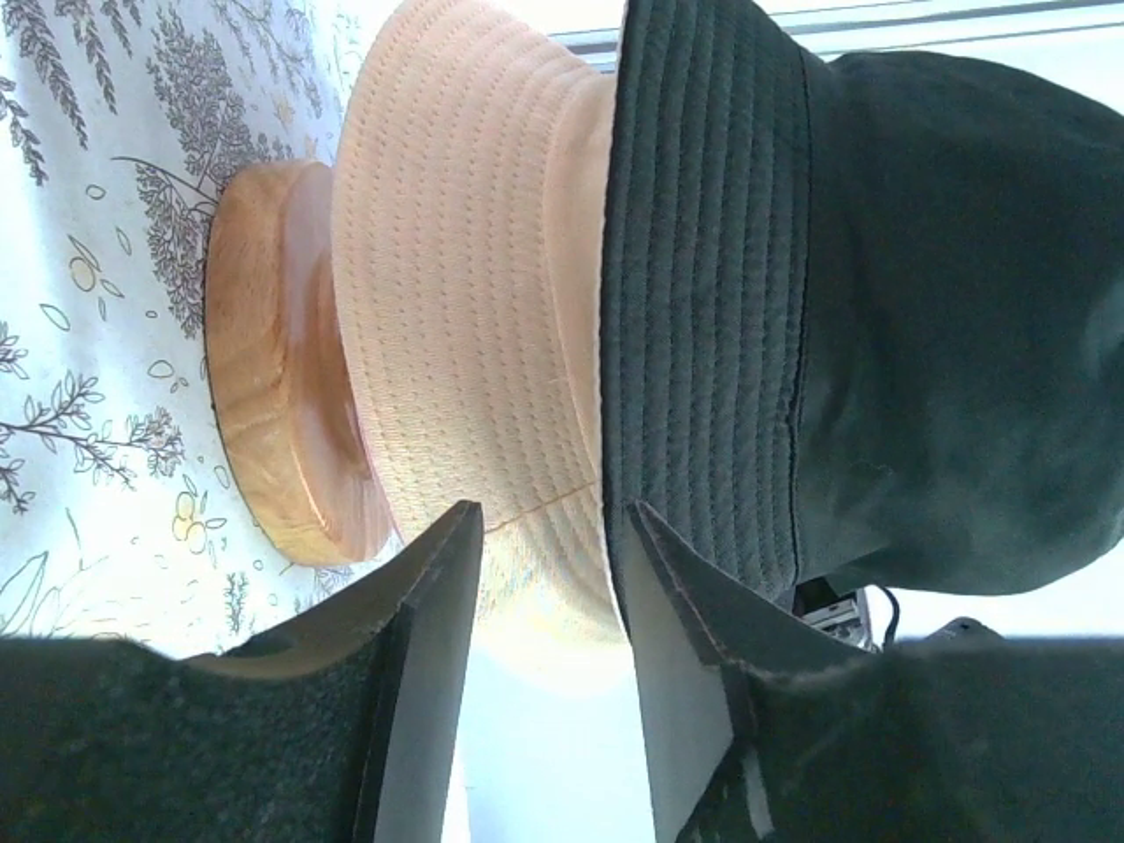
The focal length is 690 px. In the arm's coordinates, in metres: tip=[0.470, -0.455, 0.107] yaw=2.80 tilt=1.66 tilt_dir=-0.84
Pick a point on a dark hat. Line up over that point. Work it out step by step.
Dark hat: at (864, 264)
Spot straight below the gripper: (114, 557)
Offset right in the picture ≈ -0.057 m (measured parallel to the ground, though from here the point appears right of the landing spot)
Offset up in the picture ≈ 0.012 m
Picture right, in the arm's axes = (cos(yaw), sin(yaw)) = (cos(2.80), sin(2.80)) = (-0.942, 0.335)
Picture up, in the arm's axes = (-sin(yaw), cos(yaw)) = (-0.335, -0.942)
Move = offset right · picture right + offset up · picture up = -0.057 · (-0.942, 0.335) + 0.012 · (-0.335, -0.942) = (0.050, -0.030) m
New position = tip + move = (0.470, -0.455) + (0.050, -0.030) = (0.520, -0.485) m
Distance to move = √(0.050² + (-0.030)²) = 0.058 m
Lined up before moving (within 0.02 m)? 0.058 ≥ 0.02, so no
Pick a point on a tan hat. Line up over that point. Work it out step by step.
Tan hat: at (475, 162)
Spot straight below the gripper: (114, 557)
Offset right in the picture ≈ -0.107 m (measured parallel to the ground, though from here the point appears right of the landing spot)
Offset up in the picture ≈ 0.030 m
Picture right, in the arm's axes = (cos(yaw), sin(yaw)) = (cos(2.80), sin(2.80)) = (-0.942, 0.335)
Picture up, in the arm's axes = (-sin(yaw), cos(yaw)) = (-0.335, -0.942)
Move = offset right · picture right + offset up · picture up = -0.107 · (-0.942, 0.335) + 0.030 · (-0.335, -0.942) = (0.091, -0.064) m
New position = tip + move = (0.470, -0.455) + (0.091, -0.064) = (0.561, -0.519) m
Distance to move = √(0.091² + (-0.064)²) = 0.111 m
Lined up before moving (within 0.02 m)? 0.111 ≥ 0.02, so no
